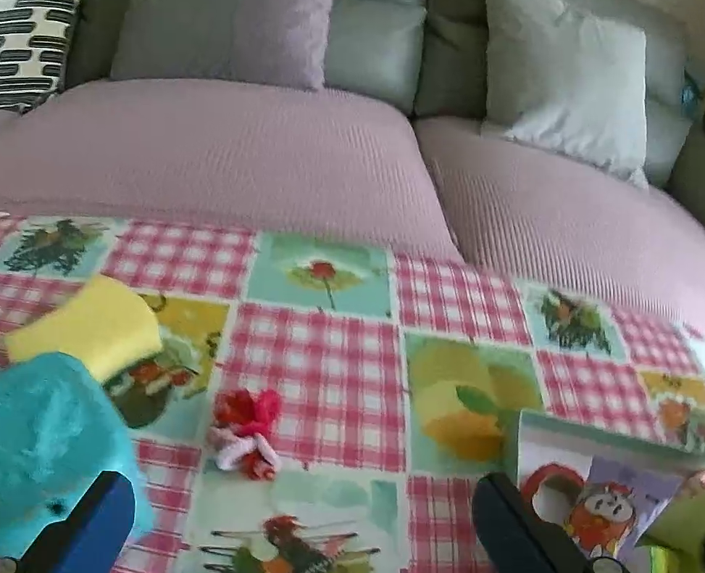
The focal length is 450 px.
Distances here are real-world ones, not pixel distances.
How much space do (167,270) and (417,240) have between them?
0.266 m

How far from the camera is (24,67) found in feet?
2.132

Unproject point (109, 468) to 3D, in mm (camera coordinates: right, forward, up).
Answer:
(-88, 135, -64)

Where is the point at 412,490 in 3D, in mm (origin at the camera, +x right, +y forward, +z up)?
(38, 242, -119)

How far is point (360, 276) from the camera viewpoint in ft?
1.235

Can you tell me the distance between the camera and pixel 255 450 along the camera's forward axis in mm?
223

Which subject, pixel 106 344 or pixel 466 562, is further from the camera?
pixel 106 344

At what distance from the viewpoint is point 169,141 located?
1.743 ft

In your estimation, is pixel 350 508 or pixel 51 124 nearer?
pixel 350 508

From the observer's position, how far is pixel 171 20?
66.3 cm

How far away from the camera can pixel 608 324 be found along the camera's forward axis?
407 mm

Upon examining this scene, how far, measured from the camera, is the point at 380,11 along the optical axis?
2.726 feet

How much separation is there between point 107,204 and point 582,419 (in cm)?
49.5

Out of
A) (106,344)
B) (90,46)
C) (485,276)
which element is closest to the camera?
(106,344)

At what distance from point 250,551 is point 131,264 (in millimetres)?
250

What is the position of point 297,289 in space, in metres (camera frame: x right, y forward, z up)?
(-0.043, 0.351, -0.002)

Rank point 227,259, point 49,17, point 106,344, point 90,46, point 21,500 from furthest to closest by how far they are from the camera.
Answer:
point 90,46 > point 49,17 > point 227,259 > point 106,344 > point 21,500

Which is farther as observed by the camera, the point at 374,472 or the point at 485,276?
the point at 485,276

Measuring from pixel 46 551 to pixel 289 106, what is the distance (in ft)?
2.336

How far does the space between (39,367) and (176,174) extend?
36.1cm

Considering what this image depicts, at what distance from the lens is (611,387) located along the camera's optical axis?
1.119ft

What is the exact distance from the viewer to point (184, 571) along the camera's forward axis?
0.587 feet

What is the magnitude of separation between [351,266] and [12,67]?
33.30 inches
